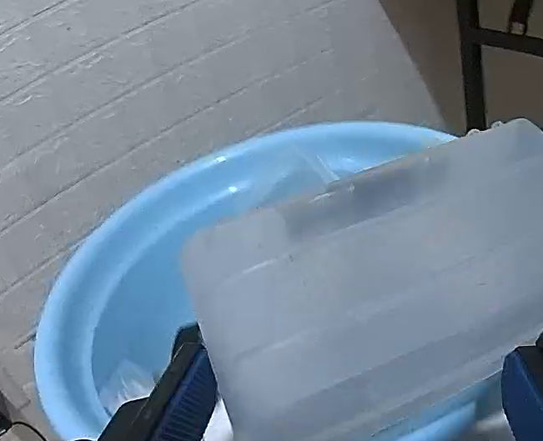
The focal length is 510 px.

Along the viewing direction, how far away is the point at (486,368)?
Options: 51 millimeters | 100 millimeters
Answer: 100 millimeters
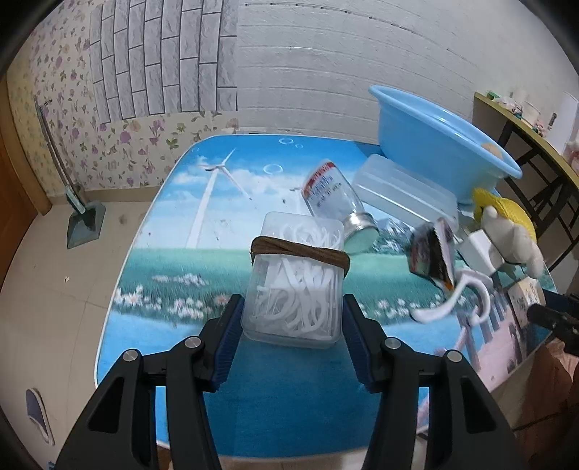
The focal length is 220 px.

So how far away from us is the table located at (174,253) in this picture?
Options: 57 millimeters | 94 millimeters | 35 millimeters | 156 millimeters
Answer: 156 millimeters
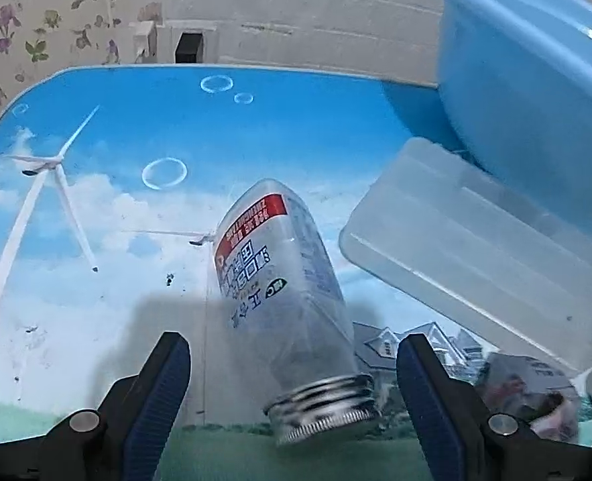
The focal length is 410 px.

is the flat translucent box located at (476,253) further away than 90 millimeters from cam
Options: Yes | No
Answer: Yes
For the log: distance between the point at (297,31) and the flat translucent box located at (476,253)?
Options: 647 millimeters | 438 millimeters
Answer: 647 millimeters
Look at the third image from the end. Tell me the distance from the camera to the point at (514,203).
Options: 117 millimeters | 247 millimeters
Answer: 117 millimeters
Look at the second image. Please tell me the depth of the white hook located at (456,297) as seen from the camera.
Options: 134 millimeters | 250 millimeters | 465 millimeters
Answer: 134 millimeters
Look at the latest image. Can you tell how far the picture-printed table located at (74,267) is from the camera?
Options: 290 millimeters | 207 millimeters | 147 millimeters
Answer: 147 millimeters
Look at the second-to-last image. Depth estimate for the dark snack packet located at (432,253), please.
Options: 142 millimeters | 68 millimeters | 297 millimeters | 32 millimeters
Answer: 142 millimeters
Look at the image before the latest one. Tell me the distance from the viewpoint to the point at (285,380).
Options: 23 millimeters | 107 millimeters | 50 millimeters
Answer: 107 millimeters
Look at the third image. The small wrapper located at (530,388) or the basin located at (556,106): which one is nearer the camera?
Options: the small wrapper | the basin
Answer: the small wrapper
